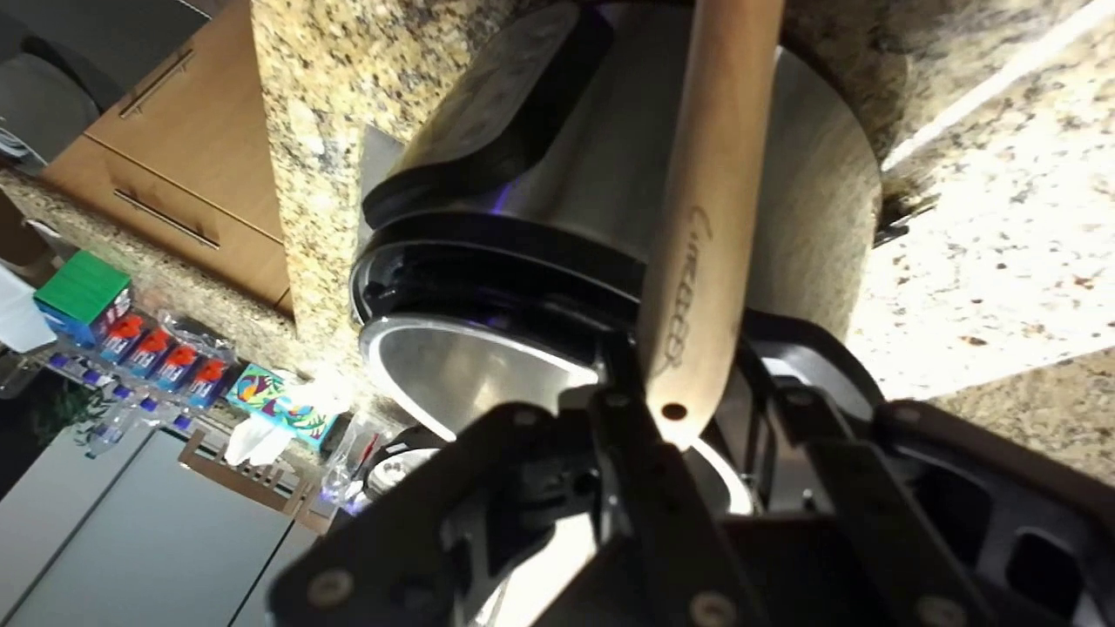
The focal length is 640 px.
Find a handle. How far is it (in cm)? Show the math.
Location: (137, 203)
Endpoints: (113, 190), (219, 248)
Apparent size = sqrt((219 - 113)**2 + (248 - 190)**2) = 121 px
Actual size ~ 21.0 cm
Distance from the camera = focal length * actual size / apparent size = 640 * 21.0 / 121 = 111.1 cm
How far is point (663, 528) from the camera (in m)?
0.08
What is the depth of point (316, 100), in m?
0.53
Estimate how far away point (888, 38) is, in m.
0.30
